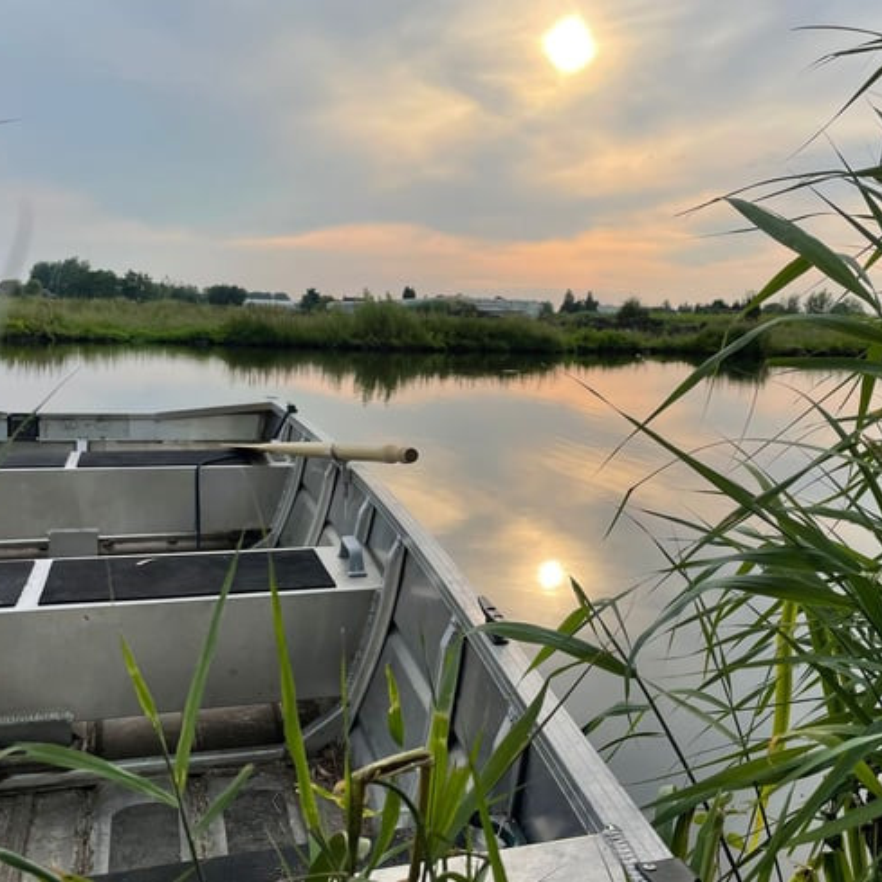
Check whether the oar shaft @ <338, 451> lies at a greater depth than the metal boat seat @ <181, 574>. Yes
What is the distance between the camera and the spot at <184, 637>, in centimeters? 228.4 centimeters
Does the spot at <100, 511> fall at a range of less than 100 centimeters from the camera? No
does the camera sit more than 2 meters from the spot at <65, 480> Yes
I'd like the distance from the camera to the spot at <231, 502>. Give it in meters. 3.482 meters
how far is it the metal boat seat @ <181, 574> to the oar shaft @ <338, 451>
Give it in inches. 27.9 inches
